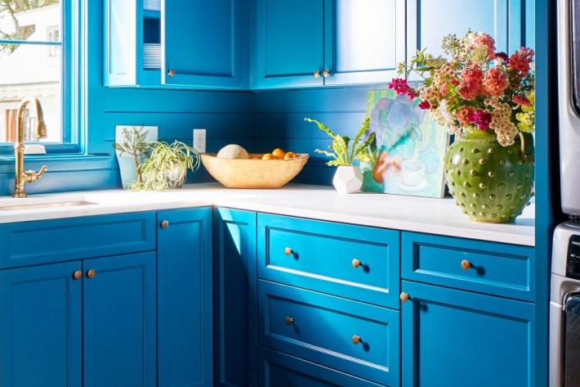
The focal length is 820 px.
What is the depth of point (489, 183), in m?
2.33
